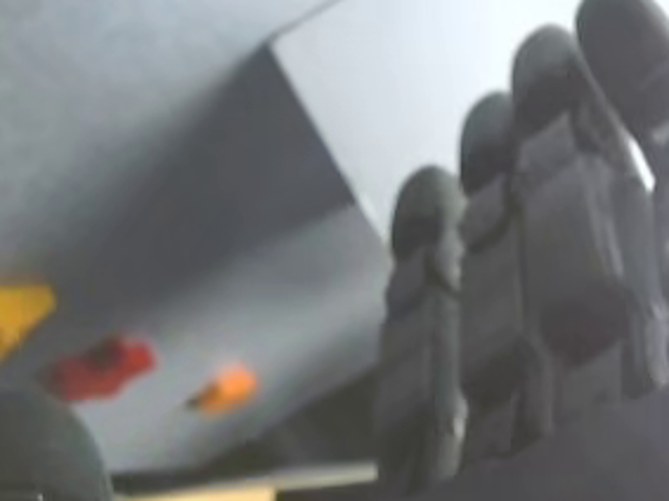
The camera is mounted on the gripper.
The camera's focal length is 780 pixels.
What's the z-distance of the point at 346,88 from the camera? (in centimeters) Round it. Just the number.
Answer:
28
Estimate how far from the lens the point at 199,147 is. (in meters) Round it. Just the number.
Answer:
0.33
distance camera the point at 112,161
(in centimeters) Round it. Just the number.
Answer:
32
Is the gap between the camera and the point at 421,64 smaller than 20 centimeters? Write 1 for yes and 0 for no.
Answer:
0
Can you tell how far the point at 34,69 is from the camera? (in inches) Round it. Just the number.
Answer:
10
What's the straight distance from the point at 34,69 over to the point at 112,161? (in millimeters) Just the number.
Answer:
64
